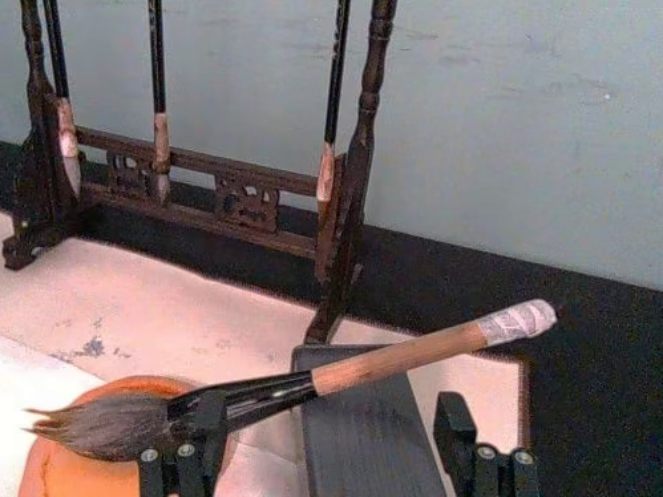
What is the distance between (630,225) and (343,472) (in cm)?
35.9

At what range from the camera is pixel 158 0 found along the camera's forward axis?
31.0 cm

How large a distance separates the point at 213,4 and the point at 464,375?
0.386 m

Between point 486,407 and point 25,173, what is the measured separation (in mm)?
368

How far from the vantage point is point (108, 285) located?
0.398m

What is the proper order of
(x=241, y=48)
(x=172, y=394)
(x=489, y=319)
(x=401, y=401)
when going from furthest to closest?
(x=241, y=48) → (x=172, y=394) → (x=401, y=401) → (x=489, y=319)

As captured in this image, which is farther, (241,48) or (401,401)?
(241,48)

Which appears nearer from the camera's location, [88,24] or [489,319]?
[489,319]

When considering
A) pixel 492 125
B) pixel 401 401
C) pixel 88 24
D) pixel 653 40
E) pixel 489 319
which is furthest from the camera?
pixel 88 24

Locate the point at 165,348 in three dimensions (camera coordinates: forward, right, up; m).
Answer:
(0.344, -0.111, -0.067)

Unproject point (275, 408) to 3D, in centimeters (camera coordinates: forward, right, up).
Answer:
(23.8, -2.6, -7.3)

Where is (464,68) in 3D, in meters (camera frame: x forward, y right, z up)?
(0.435, 0.109, 0.149)

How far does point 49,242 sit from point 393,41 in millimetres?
336

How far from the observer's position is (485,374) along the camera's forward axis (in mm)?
352

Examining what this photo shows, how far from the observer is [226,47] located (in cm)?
48.9

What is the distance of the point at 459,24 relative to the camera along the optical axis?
0.420m

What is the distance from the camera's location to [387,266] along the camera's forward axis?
46.3 cm

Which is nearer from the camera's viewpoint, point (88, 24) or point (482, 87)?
point (482, 87)

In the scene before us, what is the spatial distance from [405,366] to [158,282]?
234 millimetres

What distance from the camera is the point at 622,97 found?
411 mm

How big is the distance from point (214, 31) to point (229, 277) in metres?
0.239

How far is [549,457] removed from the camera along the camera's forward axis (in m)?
0.302

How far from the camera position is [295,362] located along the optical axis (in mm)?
281
